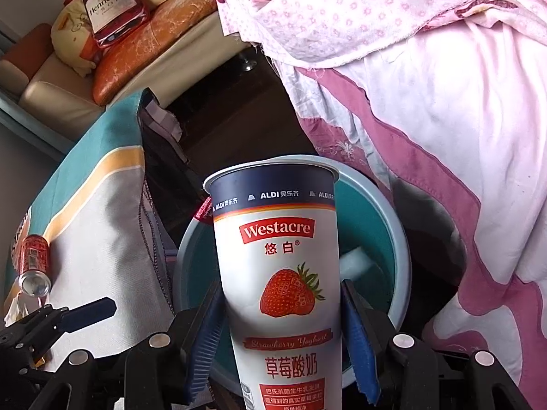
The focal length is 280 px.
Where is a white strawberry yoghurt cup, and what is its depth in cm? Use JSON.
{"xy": [282, 288], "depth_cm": 9.1}
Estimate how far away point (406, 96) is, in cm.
17.6
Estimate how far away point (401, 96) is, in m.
0.181
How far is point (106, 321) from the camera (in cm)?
23.9
